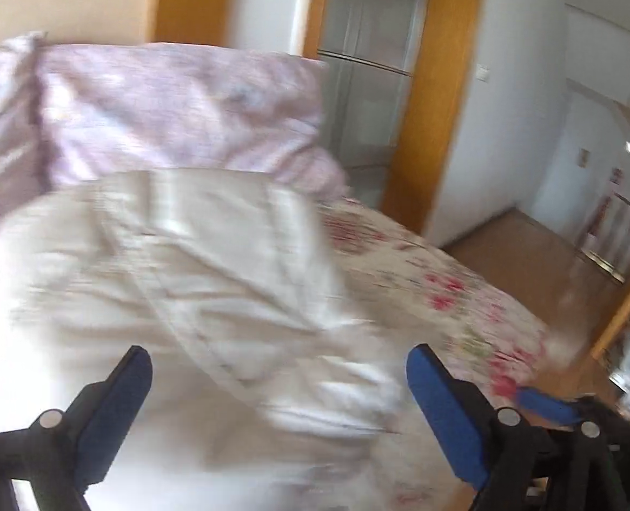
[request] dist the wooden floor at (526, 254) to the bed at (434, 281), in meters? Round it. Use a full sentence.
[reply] The wooden floor at (526, 254) and the bed at (434, 281) sit about 2.65 m from each other.
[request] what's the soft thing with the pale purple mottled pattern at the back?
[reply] it's a pillow.
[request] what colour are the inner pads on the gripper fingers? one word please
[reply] blue
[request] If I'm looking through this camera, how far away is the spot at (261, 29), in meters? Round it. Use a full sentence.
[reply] In camera coordinates, the spot at (261, 29) has a depth of 0.60 m.
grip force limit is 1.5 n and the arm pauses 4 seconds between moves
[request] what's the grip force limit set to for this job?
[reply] 1.5 n
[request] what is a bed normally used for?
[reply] it's used for sleeping or resting on.
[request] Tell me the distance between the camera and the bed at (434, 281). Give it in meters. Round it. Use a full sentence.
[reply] The distance between the lens and the bed at (434, 281) is 0.49 m.
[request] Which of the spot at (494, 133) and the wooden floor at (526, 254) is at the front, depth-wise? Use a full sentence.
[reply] Of the wooden floor at (526, 254) and the spot at (494, 133), the one nearer the lens is the spot at (494, 133).
